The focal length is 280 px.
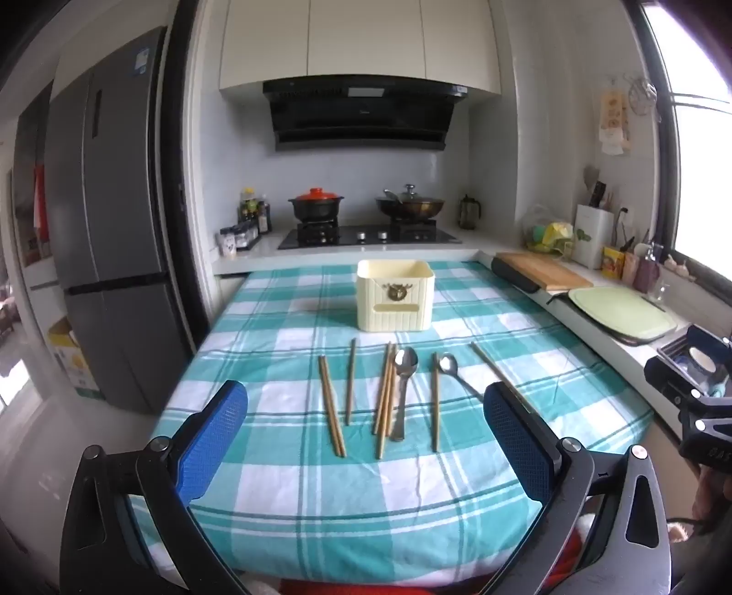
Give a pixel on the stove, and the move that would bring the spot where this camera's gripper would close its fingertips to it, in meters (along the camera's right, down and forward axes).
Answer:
(367, 236), offset (0.015, -0.325, 1.083)

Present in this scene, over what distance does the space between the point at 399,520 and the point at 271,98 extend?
4.671ft

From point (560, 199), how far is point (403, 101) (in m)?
0.857

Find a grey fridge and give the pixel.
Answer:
[110, 219]

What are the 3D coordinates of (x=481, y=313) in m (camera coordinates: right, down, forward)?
(0.301, 0.028, 0.682)

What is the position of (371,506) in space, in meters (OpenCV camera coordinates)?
(0.008, 0.230, 0.259)

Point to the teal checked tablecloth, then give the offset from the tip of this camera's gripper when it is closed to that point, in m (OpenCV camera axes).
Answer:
(282, 494), offset (-0.096, 0.193, 0.139)

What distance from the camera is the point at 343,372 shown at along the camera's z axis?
492mm

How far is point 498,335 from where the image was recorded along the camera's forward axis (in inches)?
23.12

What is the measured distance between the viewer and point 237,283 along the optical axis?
39.32 inches

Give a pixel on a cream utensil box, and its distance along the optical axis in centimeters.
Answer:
(394, 294), 57.7 centimeters

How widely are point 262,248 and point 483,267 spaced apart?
34.66 inches

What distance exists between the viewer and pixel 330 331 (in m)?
0.623

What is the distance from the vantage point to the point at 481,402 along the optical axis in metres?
0.410

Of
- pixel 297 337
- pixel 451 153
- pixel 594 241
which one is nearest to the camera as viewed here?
pixel 297 337

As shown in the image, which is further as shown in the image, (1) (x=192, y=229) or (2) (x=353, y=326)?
(1) (x=192, y=229)

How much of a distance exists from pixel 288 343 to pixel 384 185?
3.848 ft

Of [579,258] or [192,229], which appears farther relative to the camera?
[579,258]

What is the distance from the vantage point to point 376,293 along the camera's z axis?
0.578m

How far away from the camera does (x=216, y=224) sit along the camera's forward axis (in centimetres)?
100.0

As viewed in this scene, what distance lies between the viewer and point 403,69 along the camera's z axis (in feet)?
2.890
